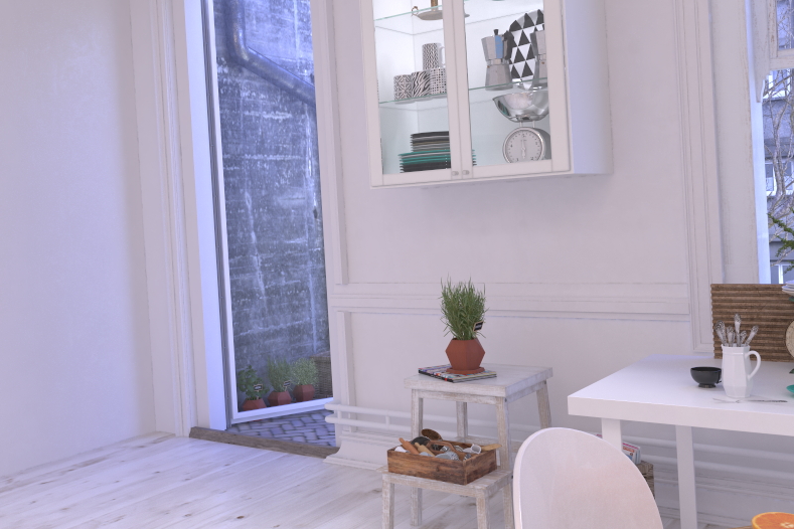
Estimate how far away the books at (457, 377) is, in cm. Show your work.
Edge pixels: (419, 373), (496, 374)
Real size ≈ 28.2 cm
Size in the image = sqrt((496 - 419)^2 + (374 - 373)^2) = 77 px
Focal length ≈ 890 px
Depth = focal length * real size / size in the image = 890 * 28.2 / 77 = 325.9 cm
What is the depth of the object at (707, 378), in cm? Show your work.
Edge pixels: (690, 371), (721, 371)
Real size ≈ 8.5 cm
Size in the image = 721 - 690 = 31 px
Depth = focal length * real size / size in the image = 890 * 8.5 / 31 = 244.0 cm
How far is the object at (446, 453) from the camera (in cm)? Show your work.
Edge pixels: (389, 449), (497, 468)
Real size ≈ 37.0 cm
Size in the image = sqrt((497 - 389)^2 + (468 - 449)^2) = 110 px
Depth = focal length * real size / size in the image = 890 * 37.0 / 110 = 299.4 cm
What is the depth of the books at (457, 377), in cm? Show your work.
Edge pixels: (418, 370), (494, 377)
Real size ≈ 28.0 cm
Size in the image = sqrt((494 - 418)^2 + (377 - 370)^2) = 76 px
Depth = focal length * real size / size in the image = 890 * 28.0 / 76 = 327.9 cm
